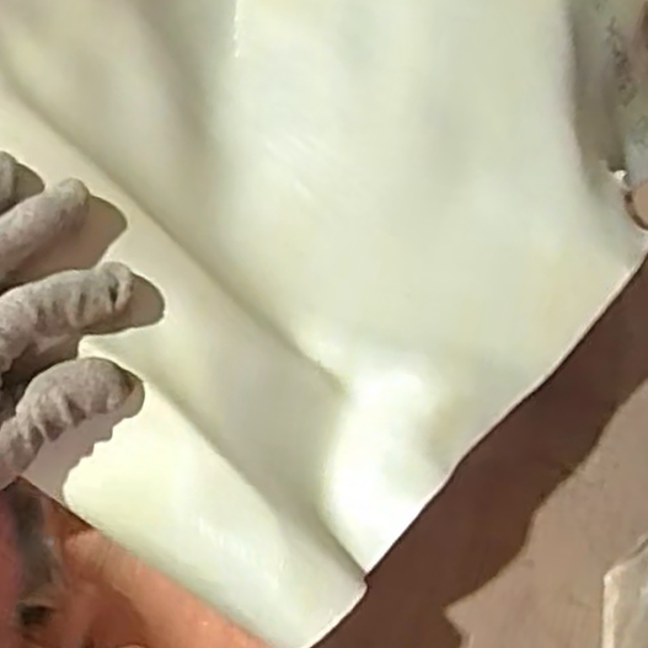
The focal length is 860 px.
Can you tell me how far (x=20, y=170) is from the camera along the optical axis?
1.265 ft

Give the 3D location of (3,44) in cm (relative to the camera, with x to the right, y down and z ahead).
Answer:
(-15.2, -12.9, 41.9)

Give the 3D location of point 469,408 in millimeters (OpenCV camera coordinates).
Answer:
(64, 41, 403)

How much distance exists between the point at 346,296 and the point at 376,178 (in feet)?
0.217

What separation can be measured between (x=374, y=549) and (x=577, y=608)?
13.4 cm

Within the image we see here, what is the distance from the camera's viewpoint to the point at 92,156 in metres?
0.413

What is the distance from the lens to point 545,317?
42.9cm

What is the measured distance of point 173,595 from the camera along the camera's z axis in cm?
40.2

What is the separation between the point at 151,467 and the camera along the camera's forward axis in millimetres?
369

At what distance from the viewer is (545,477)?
0.468m

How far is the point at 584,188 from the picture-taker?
0.472 metres

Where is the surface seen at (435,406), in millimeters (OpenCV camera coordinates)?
(49, 39, 403)

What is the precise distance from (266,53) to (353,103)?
64mm

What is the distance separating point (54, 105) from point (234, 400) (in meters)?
0.166

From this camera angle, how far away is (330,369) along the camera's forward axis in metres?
0.413

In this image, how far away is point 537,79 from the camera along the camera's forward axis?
48.6 centimetres
